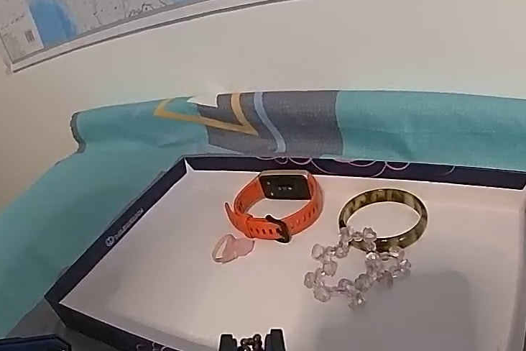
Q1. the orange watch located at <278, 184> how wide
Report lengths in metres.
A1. 0.07 metres

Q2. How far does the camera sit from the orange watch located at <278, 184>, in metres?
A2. 0.34 metres

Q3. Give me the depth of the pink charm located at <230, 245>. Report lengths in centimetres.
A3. 32 centimetres

